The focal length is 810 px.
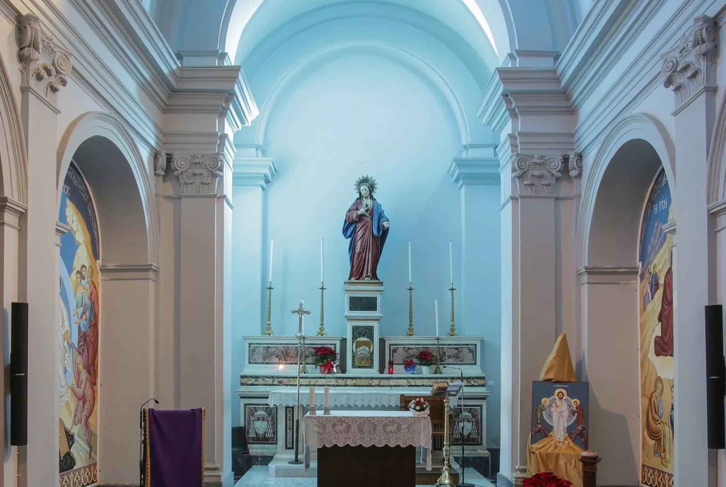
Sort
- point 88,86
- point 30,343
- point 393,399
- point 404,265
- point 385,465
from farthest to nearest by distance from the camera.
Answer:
point 404,265 > point 393,399 > point 385,465 > point 88,86 > point 30,343

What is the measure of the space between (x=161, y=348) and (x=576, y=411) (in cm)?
467

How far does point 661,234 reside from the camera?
8.11 meters

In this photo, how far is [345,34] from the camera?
538 inches

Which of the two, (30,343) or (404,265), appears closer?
(30,343)

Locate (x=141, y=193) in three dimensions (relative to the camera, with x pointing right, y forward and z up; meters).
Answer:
(-2.41, 8.86, 0.55)

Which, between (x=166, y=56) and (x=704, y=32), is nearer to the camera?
(x=704, y=32)

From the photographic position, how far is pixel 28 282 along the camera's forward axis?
579 centimetres

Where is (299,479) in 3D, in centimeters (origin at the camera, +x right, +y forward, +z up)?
(-79, 1008, -295)

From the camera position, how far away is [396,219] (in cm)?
1359

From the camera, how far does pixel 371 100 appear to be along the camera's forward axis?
13.9m

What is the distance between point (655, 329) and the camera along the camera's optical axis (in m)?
8.24

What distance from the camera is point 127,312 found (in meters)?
8.96

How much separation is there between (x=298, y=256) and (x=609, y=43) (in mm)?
6780

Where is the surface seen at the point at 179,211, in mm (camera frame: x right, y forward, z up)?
(-2172, 9616, 375)

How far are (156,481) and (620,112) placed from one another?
5.45 meters

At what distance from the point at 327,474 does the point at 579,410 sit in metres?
2.74

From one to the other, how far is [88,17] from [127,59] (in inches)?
39.1

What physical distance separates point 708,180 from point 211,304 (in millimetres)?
5694

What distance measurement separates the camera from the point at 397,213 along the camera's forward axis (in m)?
13.6

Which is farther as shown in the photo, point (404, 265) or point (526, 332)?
point (404, 265)

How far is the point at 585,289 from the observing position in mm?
9149

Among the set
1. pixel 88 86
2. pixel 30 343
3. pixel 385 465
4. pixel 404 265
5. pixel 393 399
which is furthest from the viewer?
pixel 404 265
